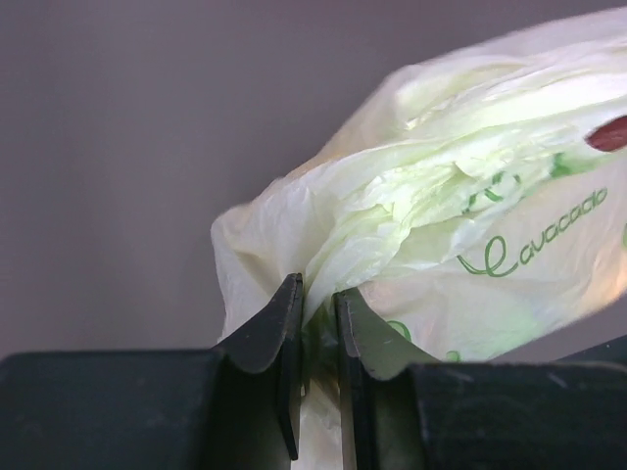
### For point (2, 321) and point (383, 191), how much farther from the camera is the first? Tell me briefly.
Approximately 165 mm.

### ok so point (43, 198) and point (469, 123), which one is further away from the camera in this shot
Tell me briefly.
point (43, 198)

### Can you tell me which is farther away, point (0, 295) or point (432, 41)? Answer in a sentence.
Point (432, 41) is farther.

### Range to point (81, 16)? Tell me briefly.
Roughly 337 mm.

